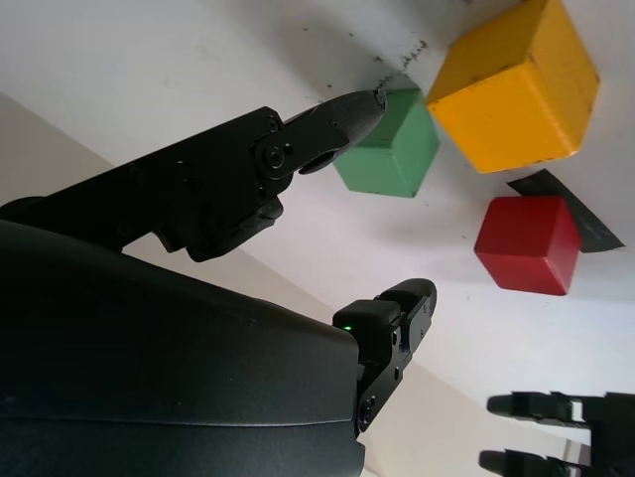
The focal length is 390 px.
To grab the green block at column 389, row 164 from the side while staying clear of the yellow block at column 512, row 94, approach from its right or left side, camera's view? left
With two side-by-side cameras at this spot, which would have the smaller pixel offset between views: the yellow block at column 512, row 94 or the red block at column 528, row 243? the red block
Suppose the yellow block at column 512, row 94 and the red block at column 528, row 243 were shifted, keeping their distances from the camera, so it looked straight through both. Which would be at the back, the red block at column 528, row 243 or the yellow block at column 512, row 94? the red block
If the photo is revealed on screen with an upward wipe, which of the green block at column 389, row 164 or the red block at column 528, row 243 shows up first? the red block
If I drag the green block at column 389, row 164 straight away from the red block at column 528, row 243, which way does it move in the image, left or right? left
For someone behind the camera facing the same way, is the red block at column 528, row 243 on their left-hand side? no
